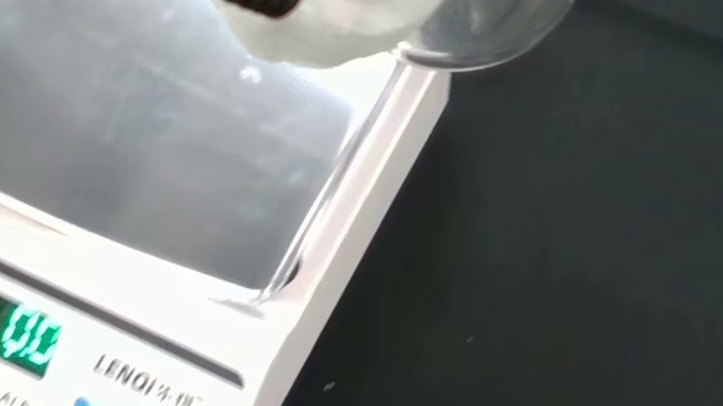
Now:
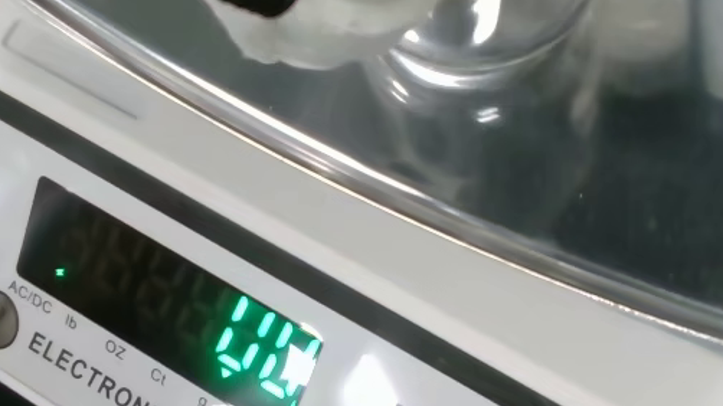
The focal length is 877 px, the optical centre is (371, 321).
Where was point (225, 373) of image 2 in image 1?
[9, 351]
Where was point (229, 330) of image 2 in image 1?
[11, 326]
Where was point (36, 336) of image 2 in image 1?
out of view
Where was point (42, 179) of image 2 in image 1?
out of view
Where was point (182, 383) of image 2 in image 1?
out of view
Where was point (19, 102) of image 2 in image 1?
out of view
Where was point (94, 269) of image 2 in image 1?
out of view
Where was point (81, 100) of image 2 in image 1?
out of view
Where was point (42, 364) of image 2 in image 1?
out of view
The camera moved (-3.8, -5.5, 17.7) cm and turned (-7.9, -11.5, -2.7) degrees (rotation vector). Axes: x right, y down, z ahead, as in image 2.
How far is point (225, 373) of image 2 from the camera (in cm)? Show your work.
Match in image 1: (9, 351)
Lens distortion: small
With the camera's turn undone = (9, 351) rotated by (7.9, 11.5, 2.7) degrees = (202, 219)
Parallax in y = 219 - 373 = -154 px
Pixels from centre = 219 - 321 = -102 px
Depth = (focal length * move down - pixels from centre * move ahead) / parallax = (877 * (-5.5) - (-102) * 17.7) / (-154) = (-4823.5 - (-1805.4)) / (-154) = -3018.1 / (-154) = 19.6 cm
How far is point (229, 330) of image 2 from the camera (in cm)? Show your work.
Match in image 1: (11, 326)
Lens distortion: small
With the camera's turn undone = (11, 326) rotated by (7.9, 11.5, 2.7) degrees = (204, 195)
Parallax in y = 195 - 330 = -135 px
Pixels from centre = 195 - 321 = -126 px
Depth = (focal length * move down - pixels from centre * move ahead) / parallax = (877 * (-5.5) - (-126) * 17.7) / (-135) = (-4823.5 - (-2230.2)) / (-135) = -2593.3 / (-135) = 19.2 cm
